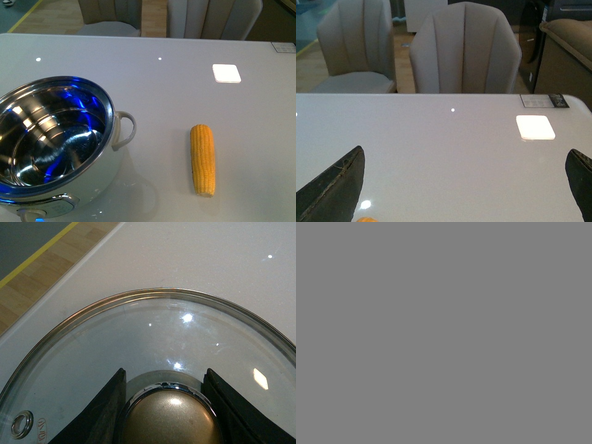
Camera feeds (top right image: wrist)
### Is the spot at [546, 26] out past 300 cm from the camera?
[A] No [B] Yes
A

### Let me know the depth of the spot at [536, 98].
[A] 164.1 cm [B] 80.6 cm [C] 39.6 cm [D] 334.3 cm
B

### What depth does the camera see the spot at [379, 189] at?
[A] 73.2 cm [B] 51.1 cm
B

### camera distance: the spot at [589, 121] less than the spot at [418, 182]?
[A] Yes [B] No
B

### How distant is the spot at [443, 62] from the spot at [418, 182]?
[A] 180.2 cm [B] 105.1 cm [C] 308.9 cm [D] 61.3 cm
D

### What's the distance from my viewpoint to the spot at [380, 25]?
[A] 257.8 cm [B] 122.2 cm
B

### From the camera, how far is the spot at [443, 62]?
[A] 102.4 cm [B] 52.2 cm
A

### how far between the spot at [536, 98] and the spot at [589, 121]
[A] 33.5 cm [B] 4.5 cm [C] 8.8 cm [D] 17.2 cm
D

